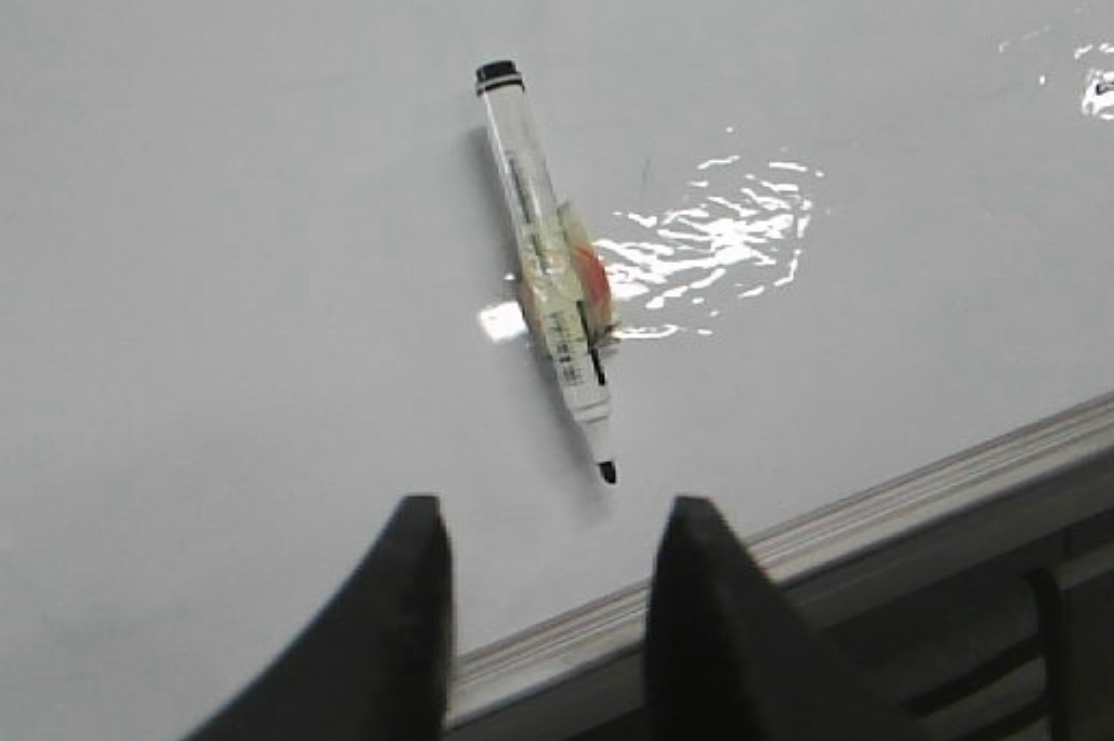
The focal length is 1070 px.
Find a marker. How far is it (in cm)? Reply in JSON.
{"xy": [564, 291], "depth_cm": 33.1}
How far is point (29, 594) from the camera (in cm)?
32.8
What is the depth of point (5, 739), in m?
0.324
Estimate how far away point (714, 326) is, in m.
0.361
